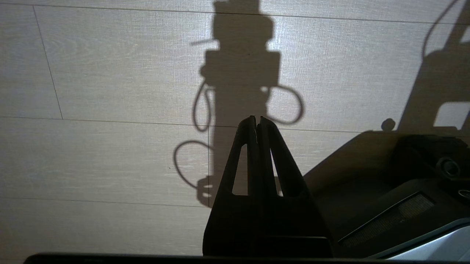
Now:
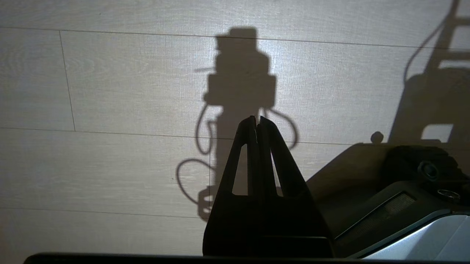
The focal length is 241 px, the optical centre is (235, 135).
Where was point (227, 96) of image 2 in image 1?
[226, 81]
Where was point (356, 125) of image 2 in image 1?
[367, 112]
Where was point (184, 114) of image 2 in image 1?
[180, 100]
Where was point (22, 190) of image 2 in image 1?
[13, 179]
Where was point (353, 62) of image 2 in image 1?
[368, 41]
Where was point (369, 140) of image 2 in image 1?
[379, 128]
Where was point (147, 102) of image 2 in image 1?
[138, 87]
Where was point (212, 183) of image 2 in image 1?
[211, 172]
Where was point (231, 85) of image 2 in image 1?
[231, 68]
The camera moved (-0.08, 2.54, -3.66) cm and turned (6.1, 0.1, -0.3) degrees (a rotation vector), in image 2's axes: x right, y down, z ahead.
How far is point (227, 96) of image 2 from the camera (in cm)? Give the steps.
Match in image 1: (226, 81)
Lens distortion: small
Without the rotation = (226, 81) rotated by (-6.1, -0.1, 0.3) degrees = (226, 107)
Disparity in y = 107 - 96 = 11 px
Pixels from centre = 107 - 135 = -28 px
Depth = (focal length × move down - pixels from centre × move ahead) / disparity = (241 × 2.54 - (-28) × (-3.66)) / 11 = (612.14 - 102.48) / 11 = 509.66 / 11 = 46.3 cm
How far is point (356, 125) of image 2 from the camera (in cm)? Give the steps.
Match in image 1: (367, 112)
Lens distortion: small
Without the rotation = (367, 112) rotated by (-6.1, -0.1, 0.3) degrees = (366, 138)
Disparity in y = 138 - 125 = 13 px
Pixels from centre = 138 - 135 = 3 px
Depth = (focal length × move down - pixels from centre × move ahead) / disparity = (241 × 2.54 - 3 × (-3.66)) / 13 = (612.14 - (-10.98)) / 13 = 623.12 / 13 = 47.9 cm
